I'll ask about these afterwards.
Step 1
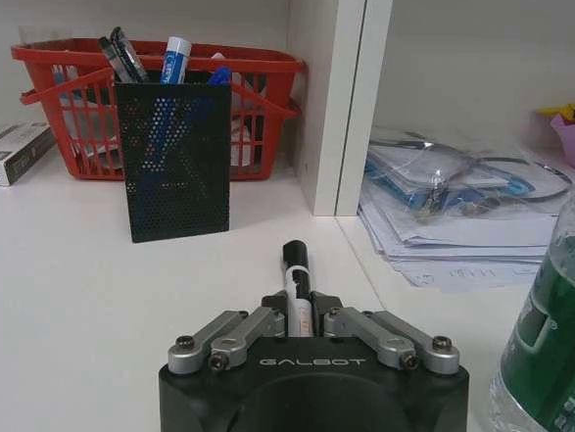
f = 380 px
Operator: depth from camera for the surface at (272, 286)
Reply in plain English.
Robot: The surface at (272, 286) sits about 245 mm away.
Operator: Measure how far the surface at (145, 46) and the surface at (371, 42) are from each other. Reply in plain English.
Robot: Estimated: 293 mm.
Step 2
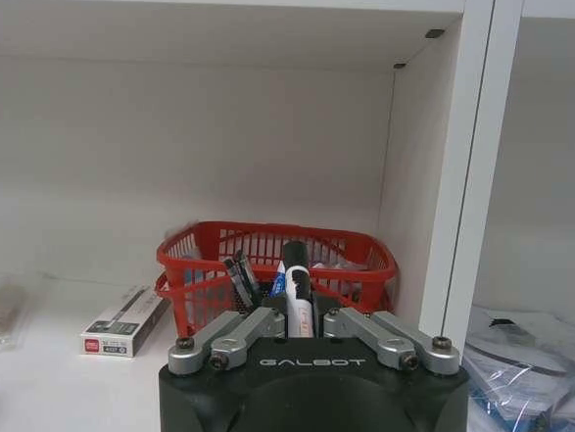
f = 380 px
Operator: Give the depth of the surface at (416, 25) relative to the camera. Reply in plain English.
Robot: I'd say 297 mm.
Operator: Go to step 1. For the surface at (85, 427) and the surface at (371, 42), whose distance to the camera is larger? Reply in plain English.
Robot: The surface at (371, 42) is further.
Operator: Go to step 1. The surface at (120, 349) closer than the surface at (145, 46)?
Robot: yes
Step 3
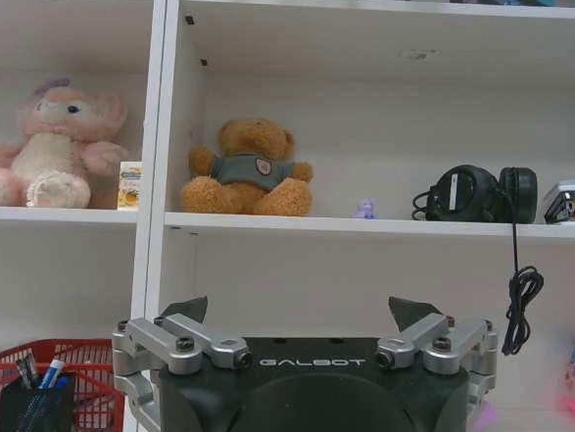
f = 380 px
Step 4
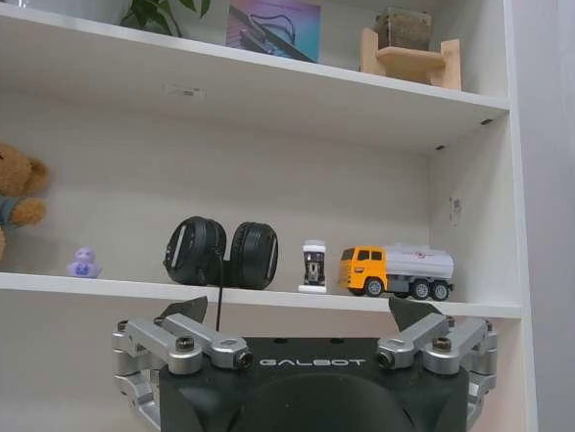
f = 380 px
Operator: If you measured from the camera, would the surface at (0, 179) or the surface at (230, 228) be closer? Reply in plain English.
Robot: That would be the surface at (0, 179).
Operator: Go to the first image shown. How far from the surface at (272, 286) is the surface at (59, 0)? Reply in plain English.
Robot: That's roughly 443 mm.
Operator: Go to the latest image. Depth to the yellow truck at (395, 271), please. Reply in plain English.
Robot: Estimated at 666 mm.
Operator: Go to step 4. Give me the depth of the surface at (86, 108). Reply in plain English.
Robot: The depth is 722 mm.
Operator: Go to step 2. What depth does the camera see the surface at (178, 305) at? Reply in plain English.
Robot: The camera is 386 mm from the surface at (178, 305).
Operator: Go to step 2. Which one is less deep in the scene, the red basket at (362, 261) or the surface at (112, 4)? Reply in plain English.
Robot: The surface at (112, 4), by the look of it.
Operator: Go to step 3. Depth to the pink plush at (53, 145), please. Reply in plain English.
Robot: I'd say 658 mm.
